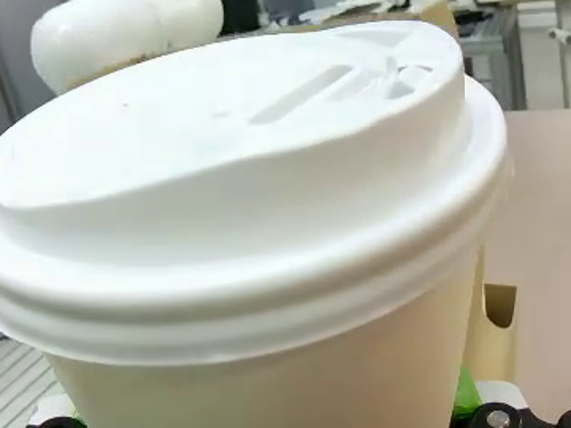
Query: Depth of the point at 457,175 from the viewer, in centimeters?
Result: ~7.2 cm
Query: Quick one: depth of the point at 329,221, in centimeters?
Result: ~6.4 cm
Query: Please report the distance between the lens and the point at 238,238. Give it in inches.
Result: ~2.5 in
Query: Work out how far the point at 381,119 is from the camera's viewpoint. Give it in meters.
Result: ~0.065 m
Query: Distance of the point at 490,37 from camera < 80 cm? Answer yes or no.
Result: No
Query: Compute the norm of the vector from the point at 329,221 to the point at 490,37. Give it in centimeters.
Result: ~203.2 cm
